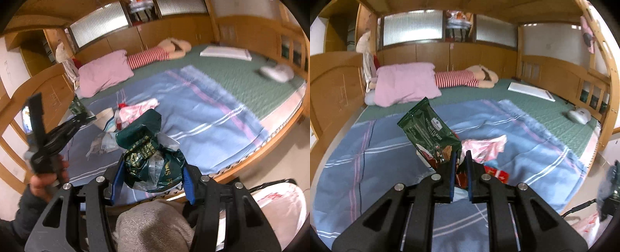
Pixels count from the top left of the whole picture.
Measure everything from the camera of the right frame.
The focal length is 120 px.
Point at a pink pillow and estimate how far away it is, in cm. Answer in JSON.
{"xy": [405, 86], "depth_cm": 73.6}
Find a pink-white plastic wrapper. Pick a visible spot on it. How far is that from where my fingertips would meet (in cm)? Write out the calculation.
Where the fingertips would meet: pixel (460, 155), depth ≈ 13.1 cm
Pink-white plastic wrapper: pixel (484, 148), depth ≈ 29.3 cm
Forward = object depth - fingertip depth = 29.3 - 13.1 = 16.2 cm
Right of the fingertips ≈ 6.1 cm
Down from the fingertips ≈ 2.5 cm
Distance = √(forward² + right² + down²) = √(16.2² + 6.1² + 2.5²) = 17.5 cm
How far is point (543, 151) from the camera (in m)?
0.347
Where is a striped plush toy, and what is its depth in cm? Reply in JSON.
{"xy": [465, 78], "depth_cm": 104.2}
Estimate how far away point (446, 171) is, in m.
0.088
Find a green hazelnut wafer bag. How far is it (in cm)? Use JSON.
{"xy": [428, 134], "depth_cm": 13.6}
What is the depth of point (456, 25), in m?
1.183
